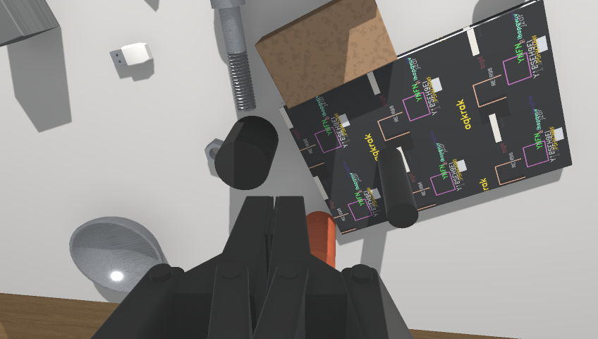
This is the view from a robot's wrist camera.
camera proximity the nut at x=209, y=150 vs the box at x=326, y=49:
box
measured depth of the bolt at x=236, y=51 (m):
0.303
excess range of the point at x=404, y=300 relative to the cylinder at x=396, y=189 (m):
0.155
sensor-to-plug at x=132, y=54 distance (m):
0.324
